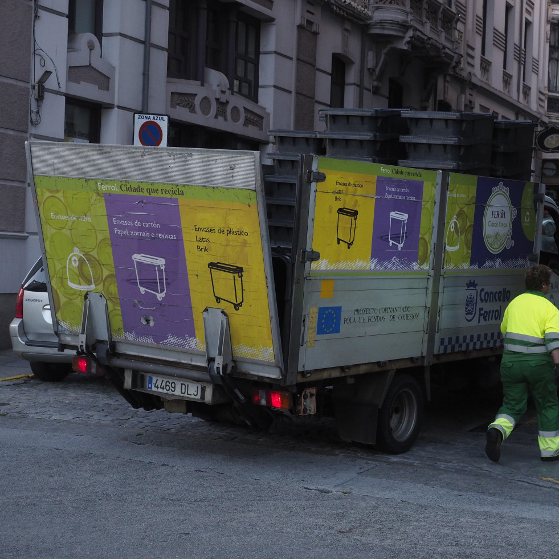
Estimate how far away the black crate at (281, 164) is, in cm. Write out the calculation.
Edges: (266, 157), (299, 159)
True span ≈ 33.7 cm
Apparent span = √((299 − 266)² + (159 − 157)²) = 33 px
Focal length ≈ 870 px
Distance = focal length × true span / apparent span = 870 × 33.7 / 33 = 888.5 cm
